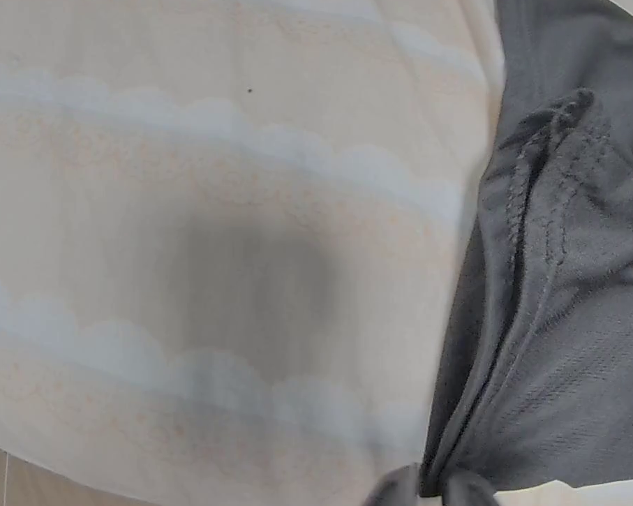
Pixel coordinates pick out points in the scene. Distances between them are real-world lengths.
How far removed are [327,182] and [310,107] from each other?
3.1cm

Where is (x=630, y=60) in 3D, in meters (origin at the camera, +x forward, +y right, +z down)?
(0.155, 0.180, -0.128)

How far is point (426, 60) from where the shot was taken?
0.14m

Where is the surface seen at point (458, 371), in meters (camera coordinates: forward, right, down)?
(0.097, 0.041, 0.035)

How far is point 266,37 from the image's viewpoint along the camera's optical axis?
14.1cm

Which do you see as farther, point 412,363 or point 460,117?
point 460,117

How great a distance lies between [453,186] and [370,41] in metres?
0.07

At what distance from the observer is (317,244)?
11.2cm

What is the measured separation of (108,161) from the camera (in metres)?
0.12

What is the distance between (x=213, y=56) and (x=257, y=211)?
6.9cm

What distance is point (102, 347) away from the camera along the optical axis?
0.326ft

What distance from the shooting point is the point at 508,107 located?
13.2cm

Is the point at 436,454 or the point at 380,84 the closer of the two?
the point at 436,454

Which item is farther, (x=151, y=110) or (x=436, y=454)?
(x=151, y=110)

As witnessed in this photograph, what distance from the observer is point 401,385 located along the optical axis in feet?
0.33

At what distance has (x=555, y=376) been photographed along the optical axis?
0.308ft

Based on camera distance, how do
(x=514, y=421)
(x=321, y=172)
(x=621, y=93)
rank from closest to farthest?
(x=514, y=421) → (x=321, y=172) → (x=621, y=93)

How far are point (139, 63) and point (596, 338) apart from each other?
19.5 cm

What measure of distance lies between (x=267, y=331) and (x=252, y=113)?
74 mm

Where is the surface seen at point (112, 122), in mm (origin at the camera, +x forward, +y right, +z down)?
(123, -73, -45)

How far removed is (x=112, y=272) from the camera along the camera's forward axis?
10.6 centimetres

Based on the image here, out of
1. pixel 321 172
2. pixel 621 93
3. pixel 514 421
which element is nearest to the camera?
pixel 514 421

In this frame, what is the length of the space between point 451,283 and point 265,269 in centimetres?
5.7
